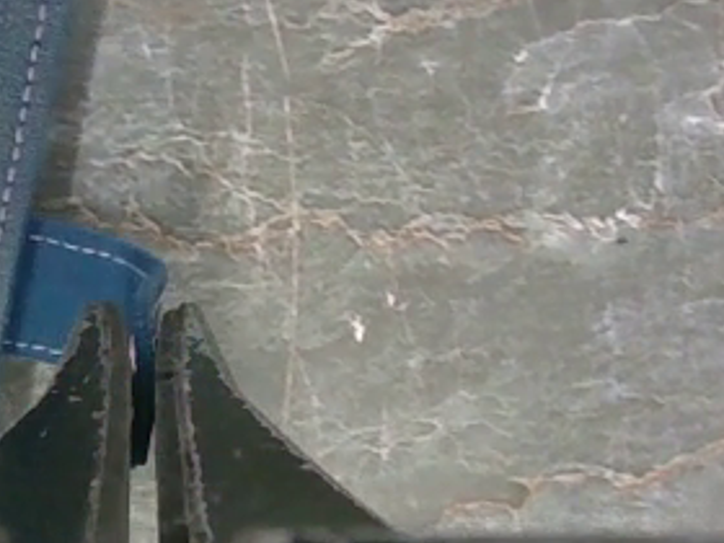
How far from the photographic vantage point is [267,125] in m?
0.179

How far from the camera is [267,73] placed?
17.7cm

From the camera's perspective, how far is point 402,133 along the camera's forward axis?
185mm

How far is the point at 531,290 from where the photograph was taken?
198 millimetres

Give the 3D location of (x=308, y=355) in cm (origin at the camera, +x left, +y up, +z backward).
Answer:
(1.0, -1.4, -19.0)

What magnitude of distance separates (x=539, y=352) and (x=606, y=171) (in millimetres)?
33

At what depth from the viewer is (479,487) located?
8.02 inches

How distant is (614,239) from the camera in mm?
199

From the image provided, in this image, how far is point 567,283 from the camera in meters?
0.199

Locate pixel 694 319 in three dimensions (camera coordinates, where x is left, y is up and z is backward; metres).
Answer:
(-0.056, -0.008, -0.207)

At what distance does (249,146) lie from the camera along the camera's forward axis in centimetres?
17.9

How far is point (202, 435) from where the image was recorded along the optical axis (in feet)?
0.320

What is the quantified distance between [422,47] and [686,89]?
0.046 m

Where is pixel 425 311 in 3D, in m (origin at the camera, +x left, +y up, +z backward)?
(-0.010, -0.007, -0.194)
